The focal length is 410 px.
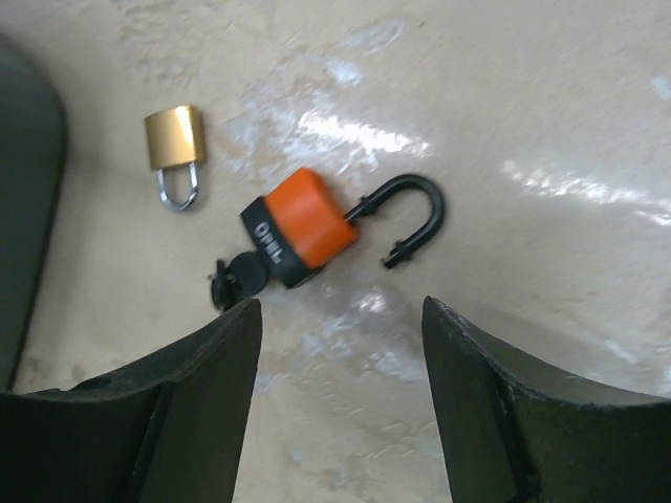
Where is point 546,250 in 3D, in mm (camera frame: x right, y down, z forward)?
(83, -3, 167)

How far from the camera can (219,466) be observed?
101mm

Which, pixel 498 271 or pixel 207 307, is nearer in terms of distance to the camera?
pixel 498 271

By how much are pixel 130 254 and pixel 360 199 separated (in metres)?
0.167

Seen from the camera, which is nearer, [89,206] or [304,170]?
[304,170]

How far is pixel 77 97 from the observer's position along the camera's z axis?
0.278 meters

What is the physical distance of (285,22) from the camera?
0.684ft

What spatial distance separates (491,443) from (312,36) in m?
0.196

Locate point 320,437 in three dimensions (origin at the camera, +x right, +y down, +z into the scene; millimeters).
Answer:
(-12, 96, 218)

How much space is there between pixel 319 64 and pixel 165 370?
170mm

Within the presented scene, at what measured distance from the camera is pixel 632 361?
0.157 m

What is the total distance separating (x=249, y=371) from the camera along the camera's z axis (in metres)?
0.129

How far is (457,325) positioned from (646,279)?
0.306 ft

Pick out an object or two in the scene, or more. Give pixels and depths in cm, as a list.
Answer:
- padlock (299, 231): 18.8 cm

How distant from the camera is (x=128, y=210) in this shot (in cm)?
26.6

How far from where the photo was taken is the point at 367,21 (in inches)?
7.51

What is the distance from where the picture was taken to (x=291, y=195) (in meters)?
0.191

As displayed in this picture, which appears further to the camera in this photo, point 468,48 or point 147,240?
point 147,240
